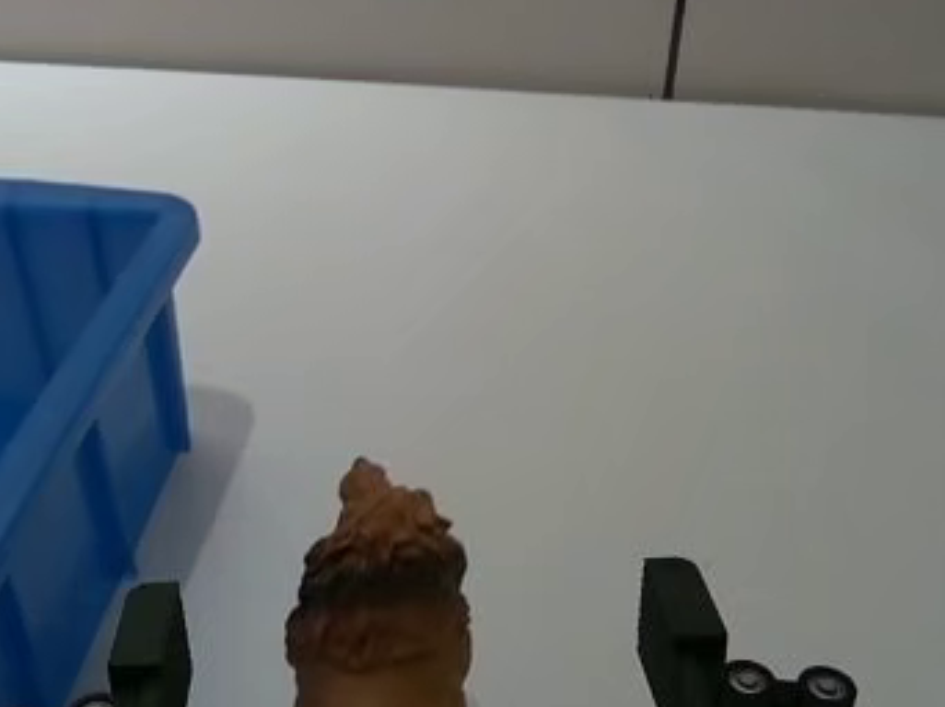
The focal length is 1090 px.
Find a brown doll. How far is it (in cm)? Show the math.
Pixel: (374, 691)
Edge pixels: (285, 650), (471, 650)
Size in the image = 471 − 285 = 186 px
True size ≈ 3.3 cm
Distance from the camera = focal length × true size ÷ size in the image = 1090 × 3.3 ÷ 186 = 19.3 cm
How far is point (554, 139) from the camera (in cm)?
47.5
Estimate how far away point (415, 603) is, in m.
0.19
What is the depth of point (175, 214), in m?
0.28
